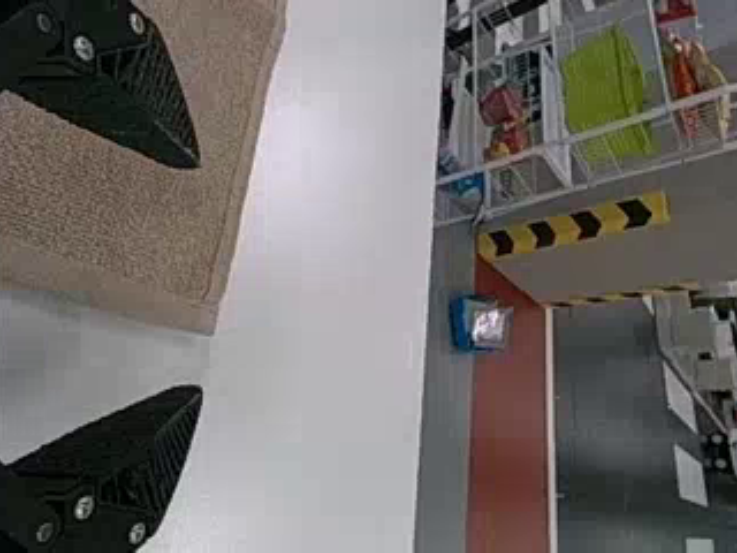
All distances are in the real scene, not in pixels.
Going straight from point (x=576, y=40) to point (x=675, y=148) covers 60.4 cm.
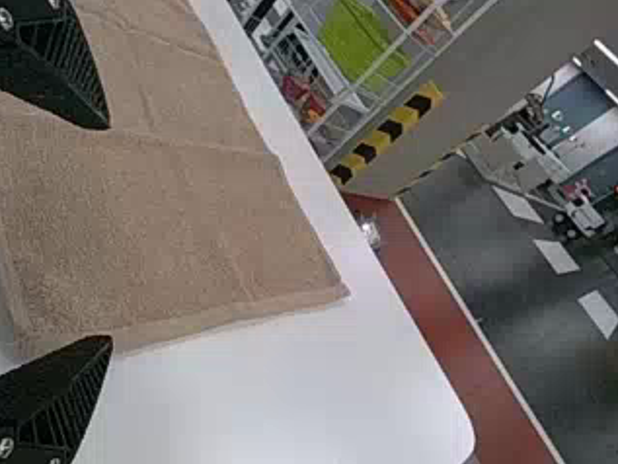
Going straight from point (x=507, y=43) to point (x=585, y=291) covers 543.8 cm.
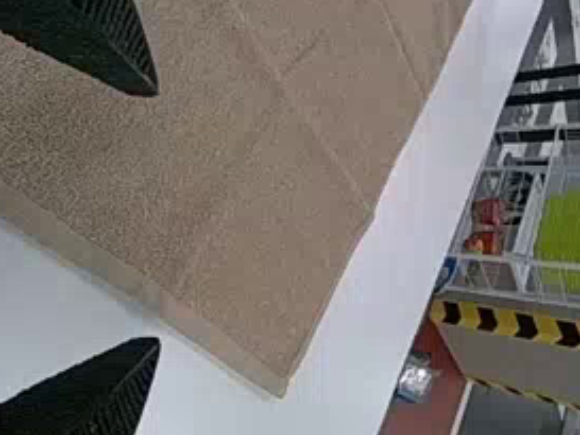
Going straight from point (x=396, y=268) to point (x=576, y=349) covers 190.2 cm.
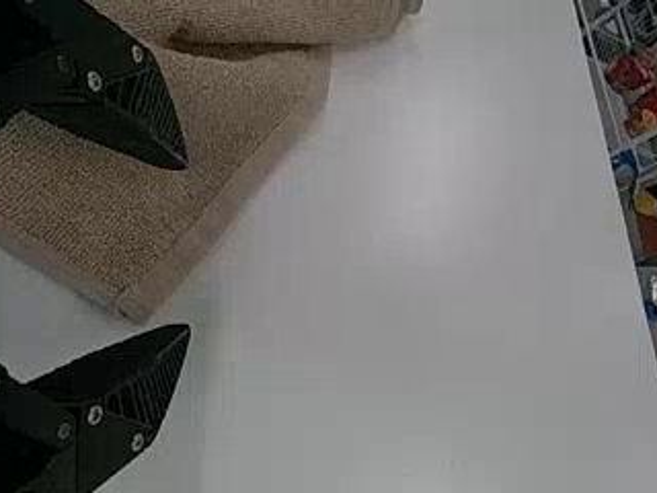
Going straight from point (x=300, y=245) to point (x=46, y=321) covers 12.5 cm.
